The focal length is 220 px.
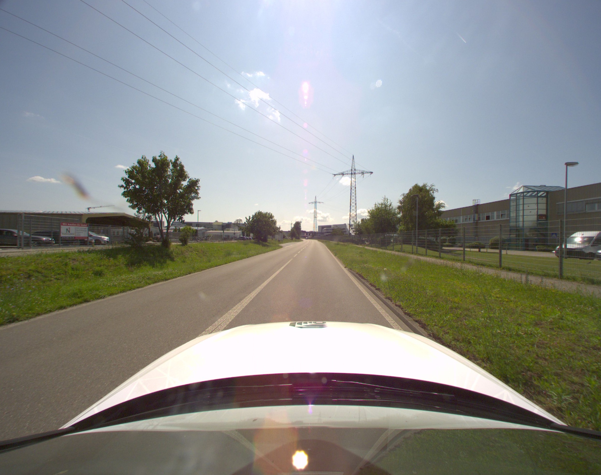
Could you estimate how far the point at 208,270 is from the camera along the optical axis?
1102cm

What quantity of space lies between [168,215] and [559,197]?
56.6 meters

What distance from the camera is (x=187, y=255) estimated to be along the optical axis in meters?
16.0

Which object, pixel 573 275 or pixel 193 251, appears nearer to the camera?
pixel 573 275

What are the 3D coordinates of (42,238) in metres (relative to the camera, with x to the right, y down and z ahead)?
(-19.97, 0.20, 17.13)

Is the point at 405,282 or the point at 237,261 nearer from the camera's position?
the point at 405,282

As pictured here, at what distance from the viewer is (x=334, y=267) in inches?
457

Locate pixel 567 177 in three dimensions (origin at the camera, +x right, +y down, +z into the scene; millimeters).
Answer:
(21629, -4779, 18478)

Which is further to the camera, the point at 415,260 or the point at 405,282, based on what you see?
the point at 415,260

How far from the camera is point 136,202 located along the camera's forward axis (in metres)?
15.2

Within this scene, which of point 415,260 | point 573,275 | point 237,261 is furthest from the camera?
point 237,261

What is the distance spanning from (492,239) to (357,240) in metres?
34.5

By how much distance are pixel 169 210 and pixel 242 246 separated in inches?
507

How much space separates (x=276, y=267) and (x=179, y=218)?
856 cm

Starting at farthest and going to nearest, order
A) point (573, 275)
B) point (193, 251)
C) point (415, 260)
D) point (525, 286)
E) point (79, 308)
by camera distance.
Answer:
point (193, 251) > point (415, 260) > point (573, 275) > point (525, 286) > point (79, 308)

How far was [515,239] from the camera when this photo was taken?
9.55 m

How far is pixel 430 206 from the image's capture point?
94.6 ft

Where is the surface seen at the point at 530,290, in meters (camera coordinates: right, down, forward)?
(5.50, 1.30, 5.48)

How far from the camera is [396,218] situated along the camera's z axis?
36242 mm

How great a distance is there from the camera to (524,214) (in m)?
40.1

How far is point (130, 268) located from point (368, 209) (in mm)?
35229

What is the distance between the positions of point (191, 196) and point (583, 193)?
54.1 metres

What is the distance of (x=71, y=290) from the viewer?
571 centimetres
